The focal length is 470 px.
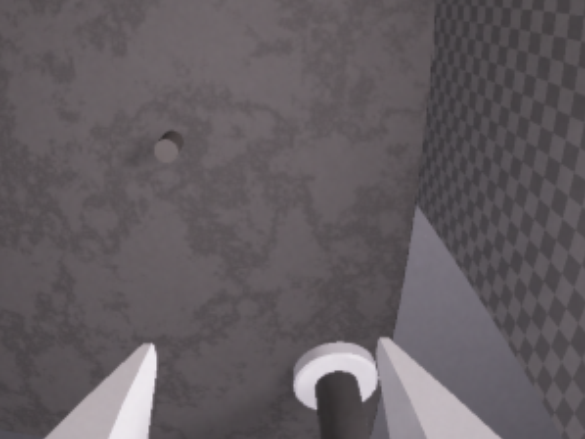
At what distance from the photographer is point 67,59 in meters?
0.328

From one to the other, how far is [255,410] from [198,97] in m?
0.355

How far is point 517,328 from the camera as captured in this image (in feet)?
2.400

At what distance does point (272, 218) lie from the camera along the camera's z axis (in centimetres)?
40.0

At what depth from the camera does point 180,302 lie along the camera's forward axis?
17.12 inches

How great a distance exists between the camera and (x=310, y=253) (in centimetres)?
41.8

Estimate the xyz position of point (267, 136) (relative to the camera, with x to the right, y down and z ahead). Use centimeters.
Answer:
(-2.0, -6.6, 36.8)

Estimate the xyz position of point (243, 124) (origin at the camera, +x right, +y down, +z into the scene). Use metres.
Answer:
(-0.039, -0.075, 0.362)

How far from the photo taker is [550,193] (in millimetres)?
640

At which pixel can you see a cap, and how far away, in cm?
[169, 146], 34.0 cm

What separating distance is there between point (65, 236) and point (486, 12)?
33.12 inches

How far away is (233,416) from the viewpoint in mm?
511

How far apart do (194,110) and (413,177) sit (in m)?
0.191

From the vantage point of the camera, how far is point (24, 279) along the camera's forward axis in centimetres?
41.7
